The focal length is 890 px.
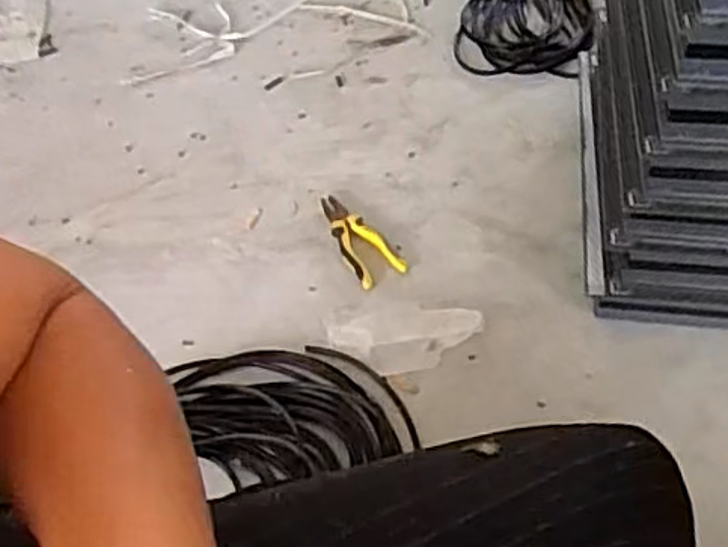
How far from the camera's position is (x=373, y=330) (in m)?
1.173

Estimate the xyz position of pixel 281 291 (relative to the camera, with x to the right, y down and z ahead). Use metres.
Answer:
(-0.116, 0.025, 1.235)

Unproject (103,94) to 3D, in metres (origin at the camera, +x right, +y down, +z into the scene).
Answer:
(-0.442, -0.304, 1.488)

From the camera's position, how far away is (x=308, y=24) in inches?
64.88

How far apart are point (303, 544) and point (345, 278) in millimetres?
774

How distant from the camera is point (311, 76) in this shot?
60.42 inches

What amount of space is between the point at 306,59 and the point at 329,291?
53.0 centimetres

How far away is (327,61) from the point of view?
1.548 m

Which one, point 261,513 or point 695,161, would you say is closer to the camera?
point 261,513

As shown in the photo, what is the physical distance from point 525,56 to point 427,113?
0.709 feet

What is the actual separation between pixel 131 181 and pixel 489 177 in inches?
22.10

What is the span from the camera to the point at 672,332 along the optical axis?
1.172 meters

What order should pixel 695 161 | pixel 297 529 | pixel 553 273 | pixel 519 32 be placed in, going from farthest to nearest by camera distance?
pixel 519 32 → pixel 553 273 → pixel 695 161 → pixel 297 529

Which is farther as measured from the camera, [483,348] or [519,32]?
[519,32]

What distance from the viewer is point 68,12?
1.629 m

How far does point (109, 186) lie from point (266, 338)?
0.423m

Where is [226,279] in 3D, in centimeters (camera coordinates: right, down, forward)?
(-19.5, 0.8, 125.8)

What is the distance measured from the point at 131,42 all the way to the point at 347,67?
39.4cm

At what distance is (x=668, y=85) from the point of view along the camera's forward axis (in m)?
0.902

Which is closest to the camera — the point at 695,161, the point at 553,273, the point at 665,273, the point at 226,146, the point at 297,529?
the point at 297,529

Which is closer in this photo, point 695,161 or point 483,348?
point 695,161

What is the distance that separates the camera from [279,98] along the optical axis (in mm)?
1514

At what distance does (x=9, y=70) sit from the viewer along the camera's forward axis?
1539 millimetres
